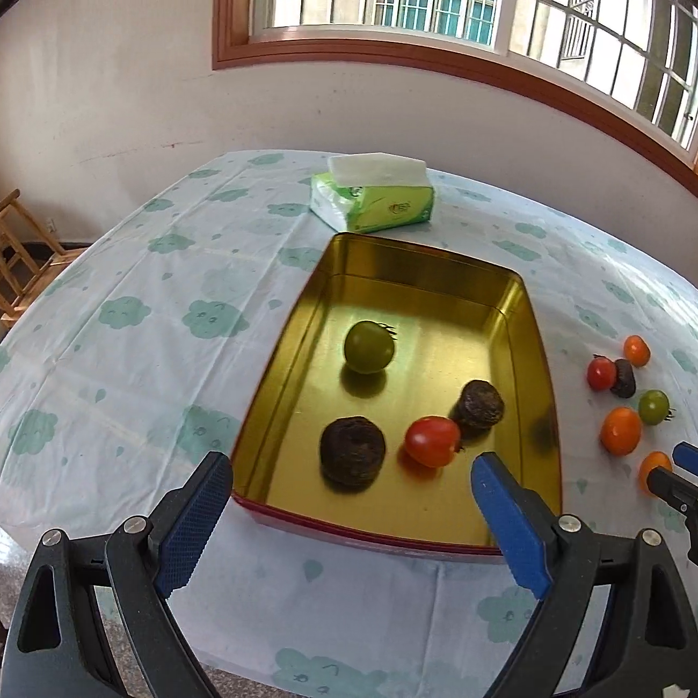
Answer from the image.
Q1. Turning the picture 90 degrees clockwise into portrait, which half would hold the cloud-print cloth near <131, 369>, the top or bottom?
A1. Top.

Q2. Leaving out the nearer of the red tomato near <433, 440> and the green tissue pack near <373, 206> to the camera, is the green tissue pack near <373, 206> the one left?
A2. Yes.

